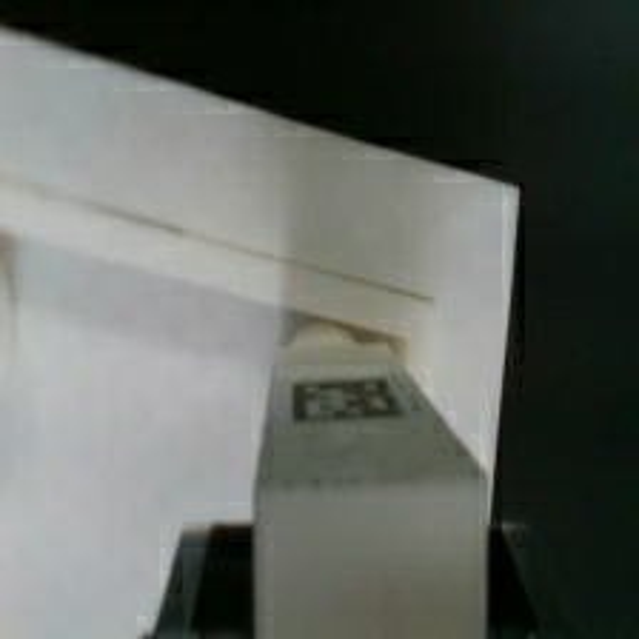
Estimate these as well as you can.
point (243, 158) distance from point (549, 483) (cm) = 11.7
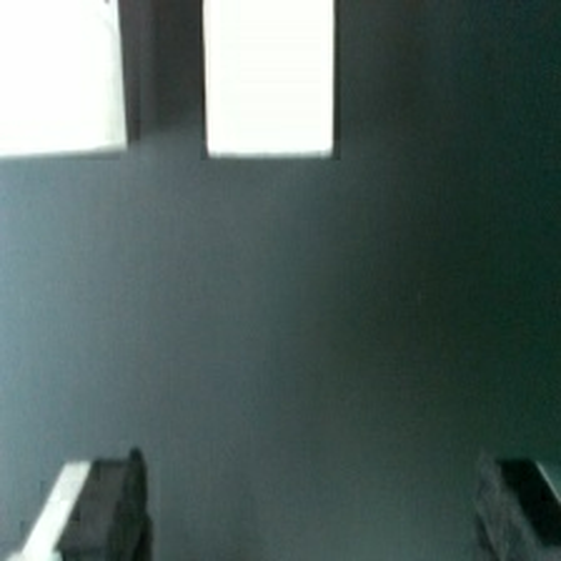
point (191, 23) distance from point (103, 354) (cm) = 6.9
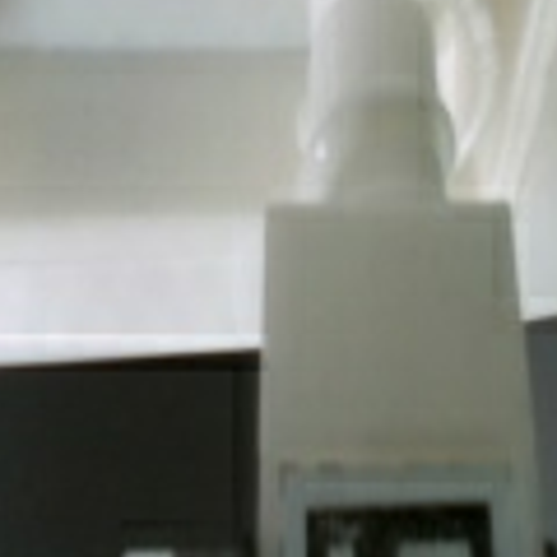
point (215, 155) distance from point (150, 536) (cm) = 13.6
